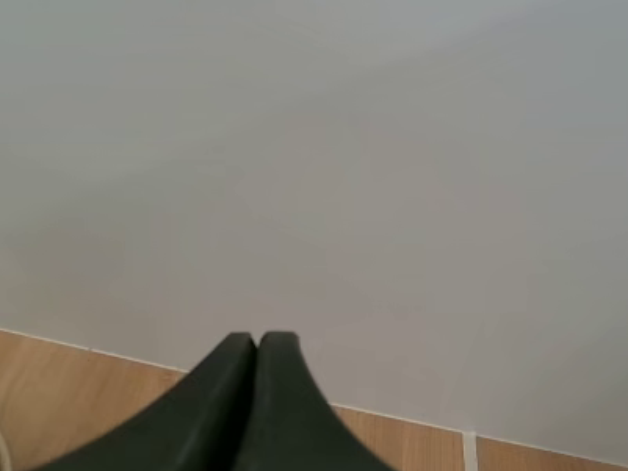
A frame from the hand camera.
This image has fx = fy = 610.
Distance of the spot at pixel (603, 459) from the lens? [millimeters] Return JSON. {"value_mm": 553}
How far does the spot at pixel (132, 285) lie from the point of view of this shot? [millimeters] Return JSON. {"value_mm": 500}
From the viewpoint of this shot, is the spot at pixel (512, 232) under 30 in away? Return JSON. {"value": true}
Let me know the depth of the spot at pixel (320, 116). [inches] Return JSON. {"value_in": 14.9}
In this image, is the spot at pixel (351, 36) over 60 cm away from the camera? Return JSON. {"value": false}
